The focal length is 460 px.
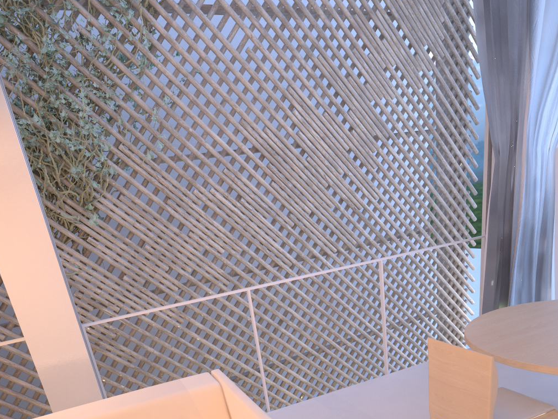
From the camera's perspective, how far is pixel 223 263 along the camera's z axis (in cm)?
333

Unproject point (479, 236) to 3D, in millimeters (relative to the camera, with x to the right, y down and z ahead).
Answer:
(857, 113, 2060)

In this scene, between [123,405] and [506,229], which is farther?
[506,229]

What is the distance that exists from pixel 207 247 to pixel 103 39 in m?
1.20

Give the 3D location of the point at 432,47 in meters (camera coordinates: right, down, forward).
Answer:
(1.18, -1.14, 4.24)

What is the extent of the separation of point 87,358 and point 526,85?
185 centimetres

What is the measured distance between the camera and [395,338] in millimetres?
4044

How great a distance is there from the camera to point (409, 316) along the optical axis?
412 cm

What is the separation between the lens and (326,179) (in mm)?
3714

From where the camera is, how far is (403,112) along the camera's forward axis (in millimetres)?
4168

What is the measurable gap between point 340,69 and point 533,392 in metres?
2.86

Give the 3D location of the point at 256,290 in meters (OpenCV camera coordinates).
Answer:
(-0.17, 0.57, 3.44)

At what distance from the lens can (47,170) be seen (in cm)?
279

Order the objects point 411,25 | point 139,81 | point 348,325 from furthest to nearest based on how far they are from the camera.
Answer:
point 348,325, point 411,25, point 139,81

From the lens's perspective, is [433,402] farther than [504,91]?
No

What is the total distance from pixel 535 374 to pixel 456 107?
3.10m

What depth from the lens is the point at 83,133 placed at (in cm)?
270

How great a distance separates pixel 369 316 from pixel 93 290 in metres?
2.23

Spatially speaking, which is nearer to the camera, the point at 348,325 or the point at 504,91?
the point at 504,91

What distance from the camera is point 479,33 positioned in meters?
1.90

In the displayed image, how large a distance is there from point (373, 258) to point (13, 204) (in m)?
3.06

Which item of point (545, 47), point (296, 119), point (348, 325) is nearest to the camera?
point (545, 47)

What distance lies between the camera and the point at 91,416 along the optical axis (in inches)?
39.0
